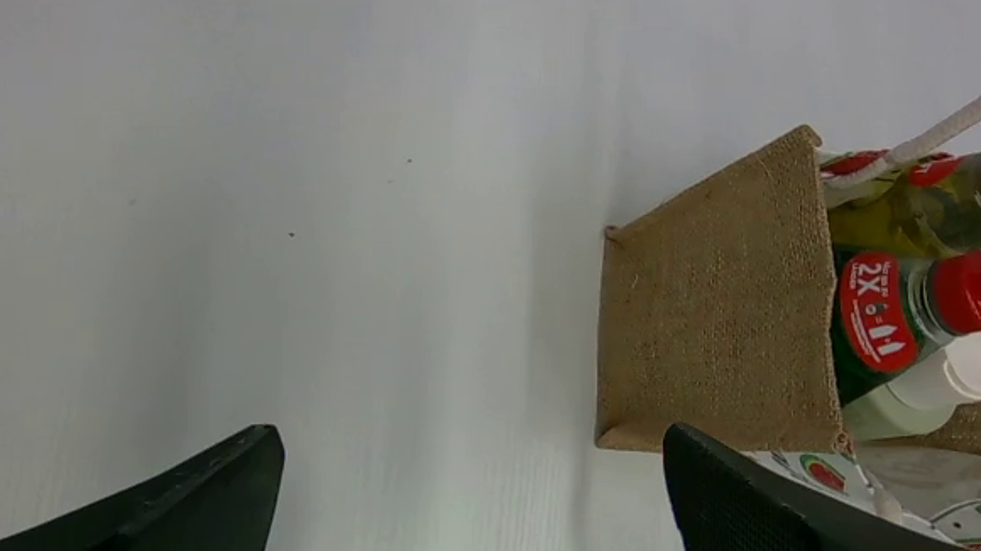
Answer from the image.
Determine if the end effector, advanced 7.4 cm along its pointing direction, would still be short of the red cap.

Yes.

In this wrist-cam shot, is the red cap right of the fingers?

Yes.

